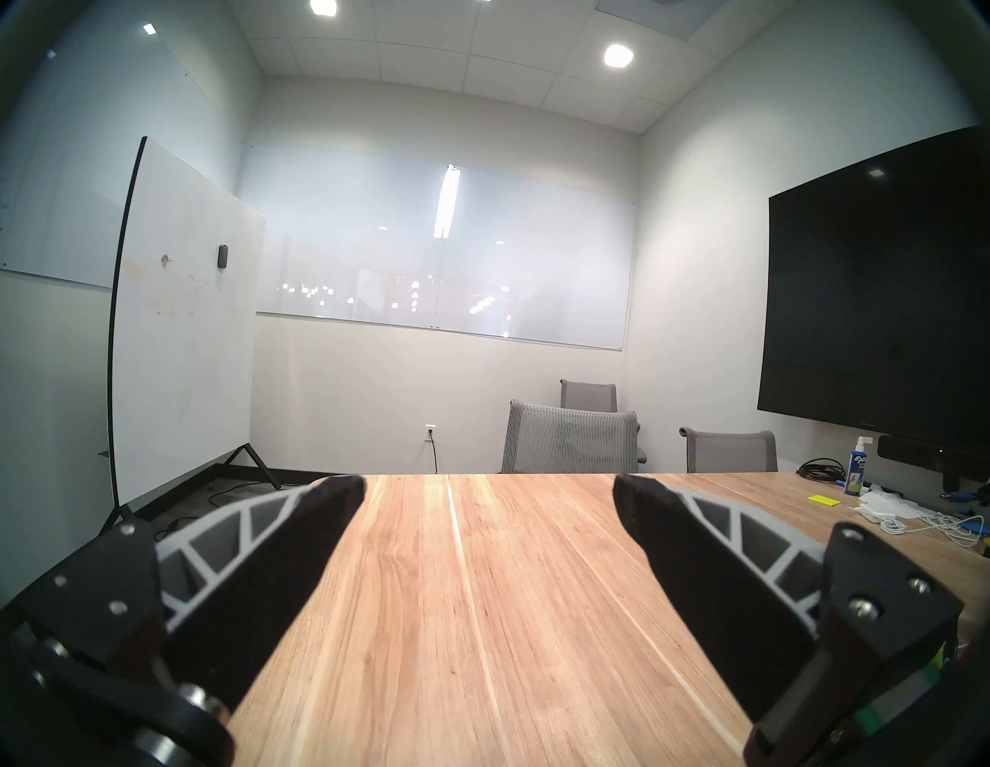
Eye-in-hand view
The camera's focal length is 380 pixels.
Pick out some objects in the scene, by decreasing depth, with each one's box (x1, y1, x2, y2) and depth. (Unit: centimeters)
1. gray mesh chair: [561, 379, 647, 464]; 285.6 cm
2. rolling whiteboard: [240, 146, 635, 349]; 259.4 cm
3. rolling whiteboard: [108, 139, 265, 505]; 159.5 cm
4. gray mesh chair: [502, 400, 637, 473]; 130.5 cm
5. gray mesh chair: [679, 427, 778, 473]; 127.0 cm
6. blue spray bottle: [845, 436, 874, 496]; 92.6 cm

